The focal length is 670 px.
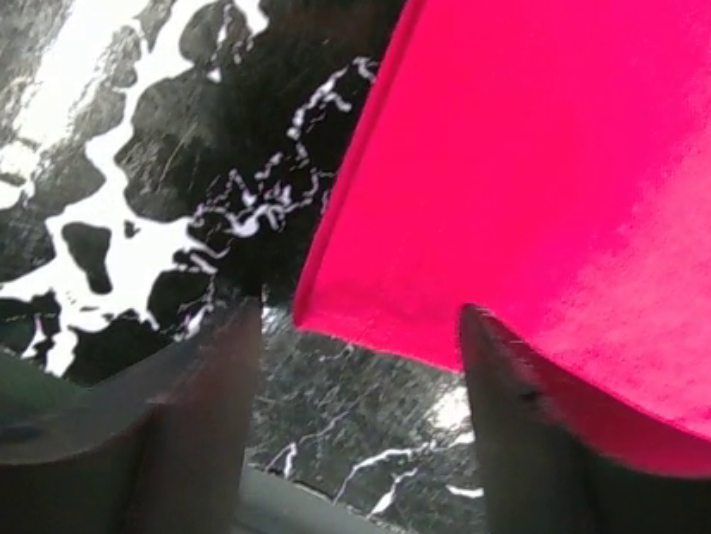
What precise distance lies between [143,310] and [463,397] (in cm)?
8.1

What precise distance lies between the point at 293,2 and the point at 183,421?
0.08 meters

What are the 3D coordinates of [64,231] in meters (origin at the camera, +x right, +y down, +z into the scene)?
(-0.062, -0.008, 0.143)

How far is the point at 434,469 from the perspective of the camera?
18.0 cm

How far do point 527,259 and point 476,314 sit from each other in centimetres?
2.6

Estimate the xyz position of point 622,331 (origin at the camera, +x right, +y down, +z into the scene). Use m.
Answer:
(0.066, 0.016, 0.166)

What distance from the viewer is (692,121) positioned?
14.4 cm

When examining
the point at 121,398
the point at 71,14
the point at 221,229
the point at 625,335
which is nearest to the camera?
the point at 121,398

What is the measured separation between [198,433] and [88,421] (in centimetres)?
1.6

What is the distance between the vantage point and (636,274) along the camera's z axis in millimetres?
159

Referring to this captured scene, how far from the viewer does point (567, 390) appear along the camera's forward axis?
96mm

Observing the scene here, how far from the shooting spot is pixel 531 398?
0.301 ft

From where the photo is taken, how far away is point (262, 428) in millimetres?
169

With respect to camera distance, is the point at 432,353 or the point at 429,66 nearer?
the point at 429,66

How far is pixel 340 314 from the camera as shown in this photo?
0.15m

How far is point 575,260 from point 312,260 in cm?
6.1

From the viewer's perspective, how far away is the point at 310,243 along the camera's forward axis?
14.9 cm

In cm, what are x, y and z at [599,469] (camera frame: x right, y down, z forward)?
(2.3, 1.9, 6.3)

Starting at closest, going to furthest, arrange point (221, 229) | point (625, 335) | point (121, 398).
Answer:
point (121, 398)
point (221, 229)
point (625, 335)

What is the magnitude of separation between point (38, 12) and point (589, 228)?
123 millimetres

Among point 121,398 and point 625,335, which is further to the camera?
point 625,335

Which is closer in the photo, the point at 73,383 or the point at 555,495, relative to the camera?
the point at 555,495

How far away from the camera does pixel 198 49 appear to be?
13.0 centimetres
